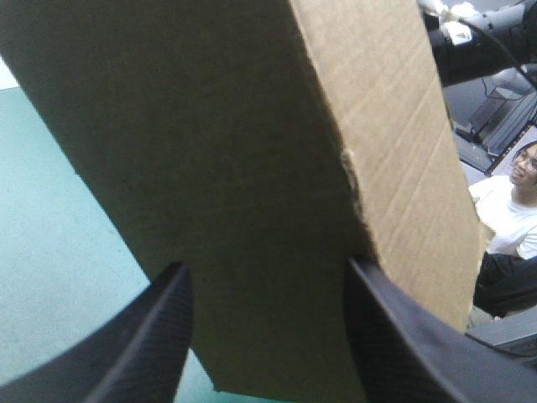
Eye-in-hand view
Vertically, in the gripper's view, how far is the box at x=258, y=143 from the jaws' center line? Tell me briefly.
About 4.0 centimeters up.
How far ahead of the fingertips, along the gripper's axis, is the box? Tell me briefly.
Looks like 1.4 centimeters.
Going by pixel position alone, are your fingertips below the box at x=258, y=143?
Yes.
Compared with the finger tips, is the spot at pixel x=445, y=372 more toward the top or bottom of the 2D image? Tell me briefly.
The spot at pixel x=445, y=372 is nearer the bottom of the 2D image than the finger tips.
